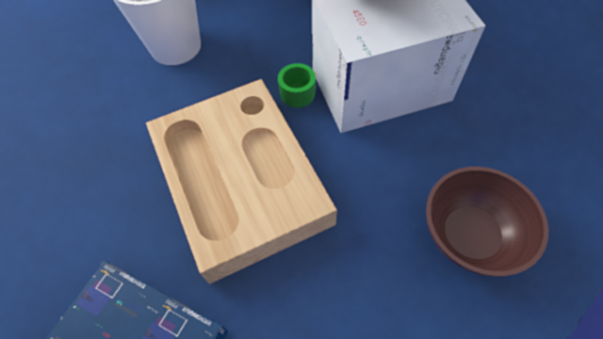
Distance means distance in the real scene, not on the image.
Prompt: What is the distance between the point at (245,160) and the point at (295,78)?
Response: 11 centimeters

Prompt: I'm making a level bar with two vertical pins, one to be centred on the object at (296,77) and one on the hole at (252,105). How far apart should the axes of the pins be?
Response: 5 centimeters

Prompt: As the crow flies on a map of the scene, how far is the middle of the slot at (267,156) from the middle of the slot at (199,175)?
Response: 5 centimeters

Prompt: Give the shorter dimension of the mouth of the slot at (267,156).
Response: 3 centimeters

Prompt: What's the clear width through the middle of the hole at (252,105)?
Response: 2 centimeters

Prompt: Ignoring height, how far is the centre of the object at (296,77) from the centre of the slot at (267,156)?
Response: 9 centimeters

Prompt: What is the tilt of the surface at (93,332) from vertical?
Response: 90 degrees

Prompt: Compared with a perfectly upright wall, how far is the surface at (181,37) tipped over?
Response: 8 degrees

